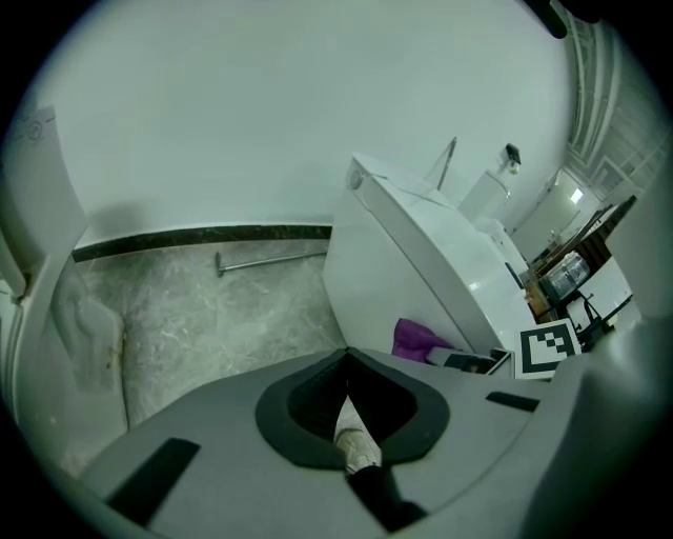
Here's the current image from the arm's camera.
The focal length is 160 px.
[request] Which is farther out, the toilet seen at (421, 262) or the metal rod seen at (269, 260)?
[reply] The metal rod
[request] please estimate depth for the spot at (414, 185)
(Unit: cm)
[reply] About 40.2 centimetres
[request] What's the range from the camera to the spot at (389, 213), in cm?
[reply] About 29.6 centimetres
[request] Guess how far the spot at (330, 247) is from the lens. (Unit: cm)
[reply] About 58.6 centimetres
